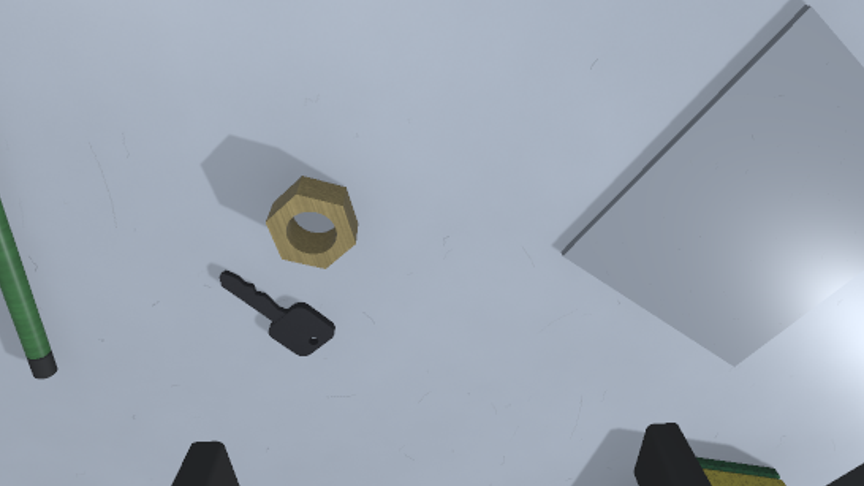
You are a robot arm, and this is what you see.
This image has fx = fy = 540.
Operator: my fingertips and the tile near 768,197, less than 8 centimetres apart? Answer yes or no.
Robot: no
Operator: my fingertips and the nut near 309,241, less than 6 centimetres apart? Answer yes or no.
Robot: no
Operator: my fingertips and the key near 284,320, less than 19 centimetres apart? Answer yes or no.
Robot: yes
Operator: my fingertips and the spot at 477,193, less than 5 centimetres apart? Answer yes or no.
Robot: no
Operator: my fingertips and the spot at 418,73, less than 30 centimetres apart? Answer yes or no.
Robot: yes
